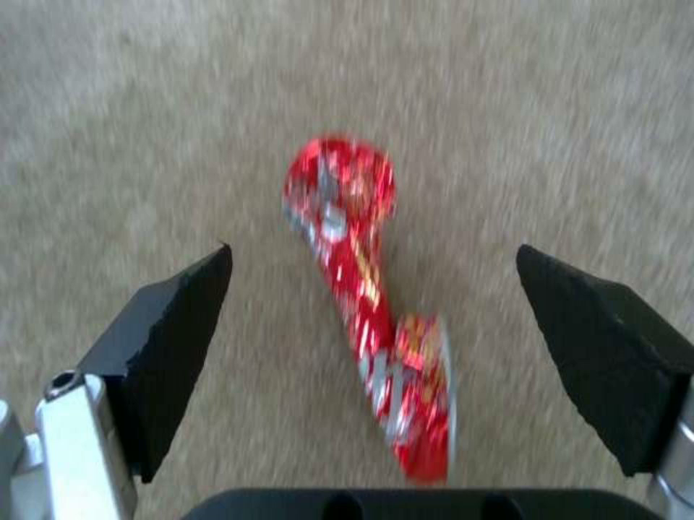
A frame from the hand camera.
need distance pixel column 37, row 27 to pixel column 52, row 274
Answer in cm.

17.5

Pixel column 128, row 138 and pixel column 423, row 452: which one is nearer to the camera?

pixel column 423, row 452

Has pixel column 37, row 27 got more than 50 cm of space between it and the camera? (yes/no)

no

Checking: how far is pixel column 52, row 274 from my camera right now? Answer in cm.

22.9

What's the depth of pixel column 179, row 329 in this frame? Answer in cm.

9.0

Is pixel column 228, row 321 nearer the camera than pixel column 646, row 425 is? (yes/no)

no

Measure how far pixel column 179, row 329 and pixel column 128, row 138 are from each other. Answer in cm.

21.5

